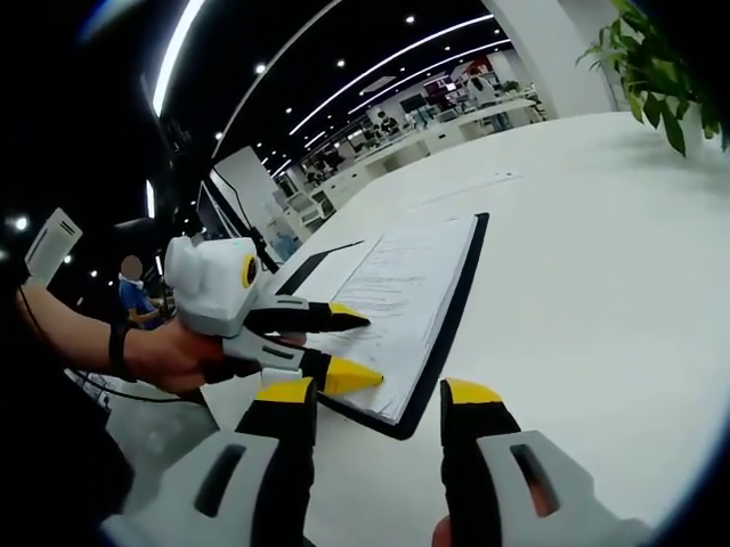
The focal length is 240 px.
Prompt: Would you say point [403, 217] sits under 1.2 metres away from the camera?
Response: yes

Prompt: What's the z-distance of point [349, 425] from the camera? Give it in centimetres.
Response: 18.3 centimetres

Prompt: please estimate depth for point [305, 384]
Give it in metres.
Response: 0.097 metres

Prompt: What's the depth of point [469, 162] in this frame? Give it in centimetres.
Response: 60.3 centimetres

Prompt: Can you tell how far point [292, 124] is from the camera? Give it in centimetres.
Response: 455.4 centimetres

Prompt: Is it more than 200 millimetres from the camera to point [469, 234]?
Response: yes

